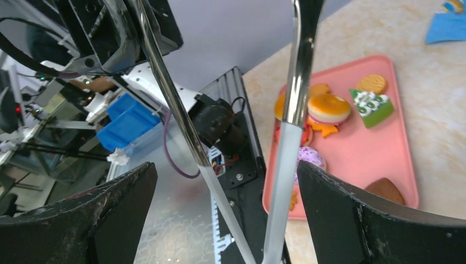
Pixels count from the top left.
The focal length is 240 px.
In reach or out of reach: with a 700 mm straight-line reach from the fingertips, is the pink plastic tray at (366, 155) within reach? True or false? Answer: True.
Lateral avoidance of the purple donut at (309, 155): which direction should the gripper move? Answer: Left.
